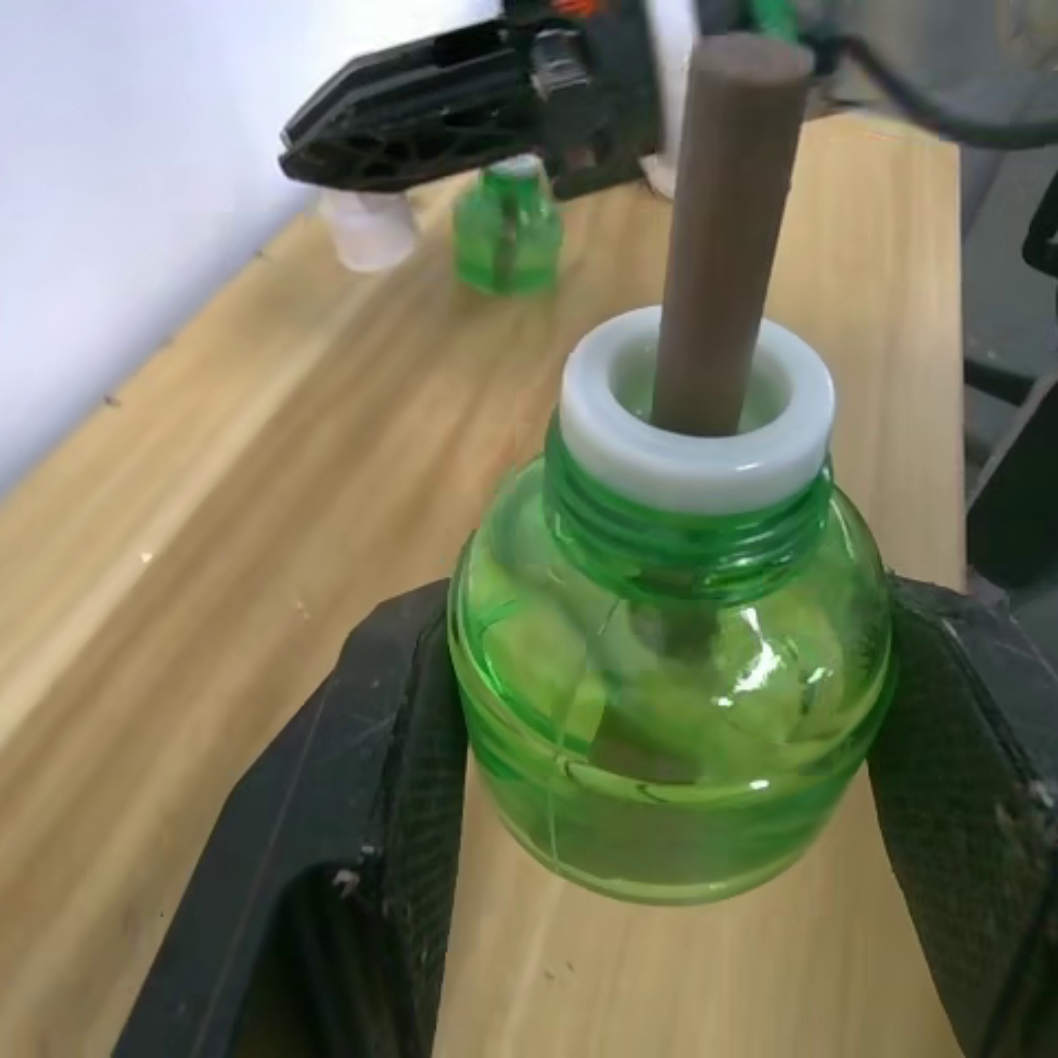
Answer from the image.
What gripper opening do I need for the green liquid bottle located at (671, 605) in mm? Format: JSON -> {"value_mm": 39}
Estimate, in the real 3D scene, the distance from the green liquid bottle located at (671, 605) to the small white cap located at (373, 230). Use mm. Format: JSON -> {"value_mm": 218}
